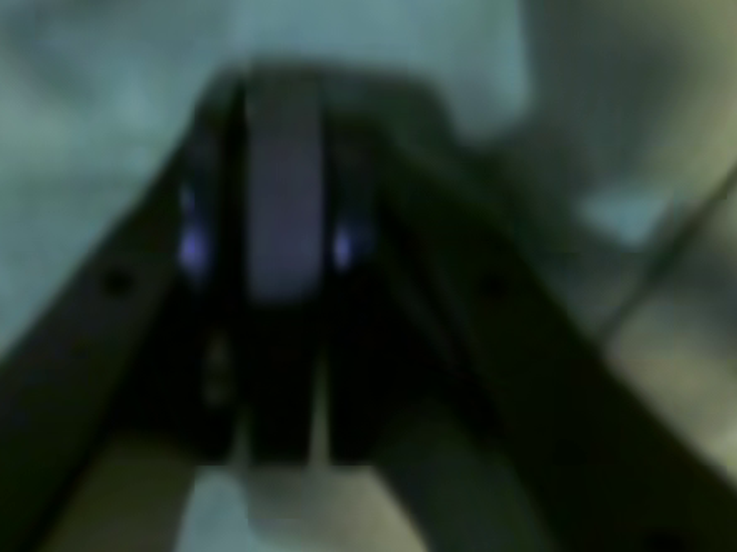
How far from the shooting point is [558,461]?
67mm

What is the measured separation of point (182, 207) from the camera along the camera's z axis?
9.2 cm

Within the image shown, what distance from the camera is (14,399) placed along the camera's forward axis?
2.77 inches

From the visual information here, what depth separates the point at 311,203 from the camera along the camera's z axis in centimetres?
9.0

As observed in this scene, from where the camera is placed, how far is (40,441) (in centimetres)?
6.6

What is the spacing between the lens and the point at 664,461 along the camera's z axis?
6.8 cm
